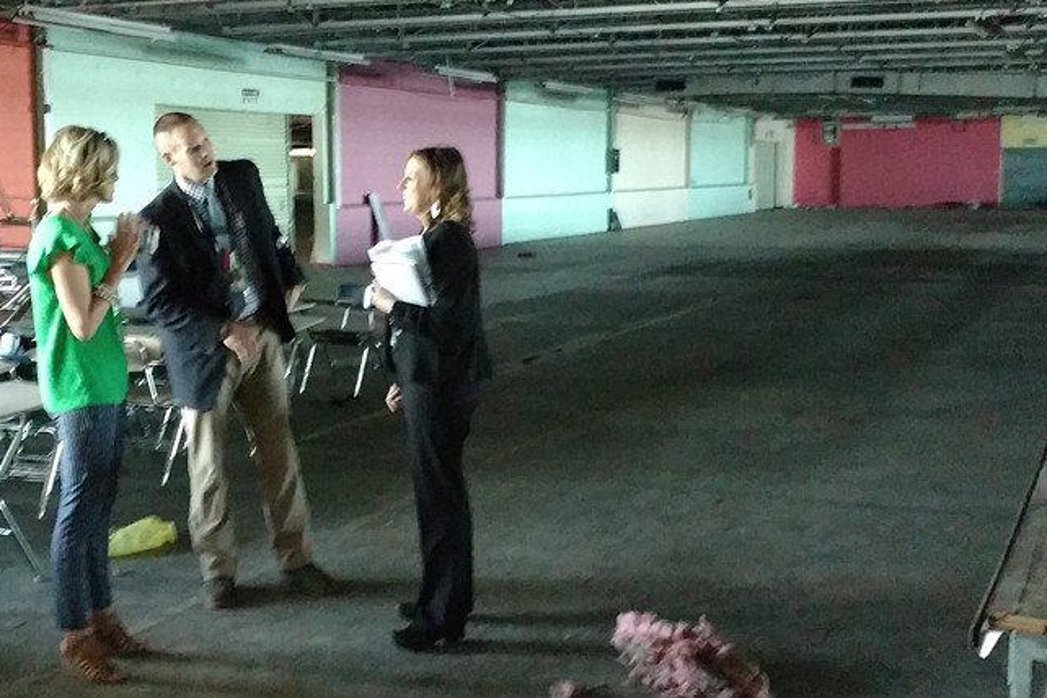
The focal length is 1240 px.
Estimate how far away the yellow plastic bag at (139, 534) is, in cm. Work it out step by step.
Edges: (108, 545), (176, 529)
Actual size ≈ 27.8 cm
Size in pixels = sqrt((176 - 108)^2 + (545 - 529)^2) = 70 px
Depth = focal length * actual size / size in pixels = 1240 * 27.8 / 70 = 492.5 cm
